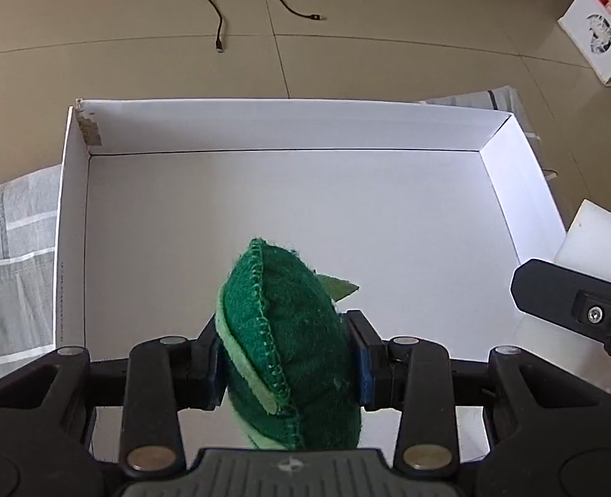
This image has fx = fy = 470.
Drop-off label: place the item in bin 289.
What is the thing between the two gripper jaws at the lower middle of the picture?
A green felt toy
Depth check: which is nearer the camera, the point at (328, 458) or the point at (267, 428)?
the point at (328, 458)
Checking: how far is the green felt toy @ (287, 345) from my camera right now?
10.8 centimetres
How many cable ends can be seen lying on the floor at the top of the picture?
Two cable ends
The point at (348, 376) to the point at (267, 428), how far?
2.5 centimetres
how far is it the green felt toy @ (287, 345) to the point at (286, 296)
1.4 centimetres
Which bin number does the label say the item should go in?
Bin 289
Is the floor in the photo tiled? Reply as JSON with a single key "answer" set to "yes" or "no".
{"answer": "yes"}
